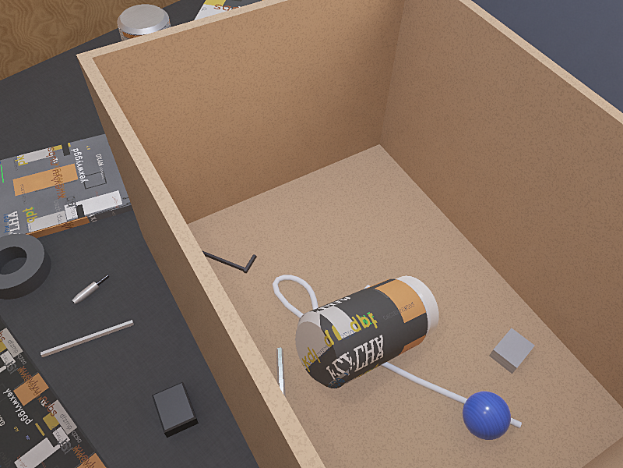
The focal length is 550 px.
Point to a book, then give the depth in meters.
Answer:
[61, 188], 0.590 meters

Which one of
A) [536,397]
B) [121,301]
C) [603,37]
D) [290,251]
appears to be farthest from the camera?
[603,37]

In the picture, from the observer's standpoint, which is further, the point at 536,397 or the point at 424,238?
the point at 424,238

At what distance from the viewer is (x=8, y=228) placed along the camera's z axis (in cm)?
55.6

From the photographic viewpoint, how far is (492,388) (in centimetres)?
47.8

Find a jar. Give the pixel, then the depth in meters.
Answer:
[365,330], 0.417 meters

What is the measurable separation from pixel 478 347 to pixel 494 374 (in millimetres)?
28

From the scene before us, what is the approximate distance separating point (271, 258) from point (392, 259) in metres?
0.12

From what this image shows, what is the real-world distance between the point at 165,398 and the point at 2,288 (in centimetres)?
19.2

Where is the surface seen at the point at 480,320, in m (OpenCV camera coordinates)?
(0.159, 0.081, 0.518)

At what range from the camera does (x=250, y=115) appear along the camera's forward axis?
51.0cm

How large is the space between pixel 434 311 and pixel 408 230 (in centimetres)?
13.1

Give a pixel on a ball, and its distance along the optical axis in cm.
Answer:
(486, 415), 42.7 cm

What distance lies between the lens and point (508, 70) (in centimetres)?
43.2

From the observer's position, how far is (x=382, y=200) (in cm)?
60.2

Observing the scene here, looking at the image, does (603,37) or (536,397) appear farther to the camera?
(603,37)

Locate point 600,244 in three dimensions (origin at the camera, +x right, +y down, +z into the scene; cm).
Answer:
(22.1, 0.8, 42.1)

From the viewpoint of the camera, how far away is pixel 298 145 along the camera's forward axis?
57.8 cm

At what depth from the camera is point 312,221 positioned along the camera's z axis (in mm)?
582

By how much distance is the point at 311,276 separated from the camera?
0.54 meters
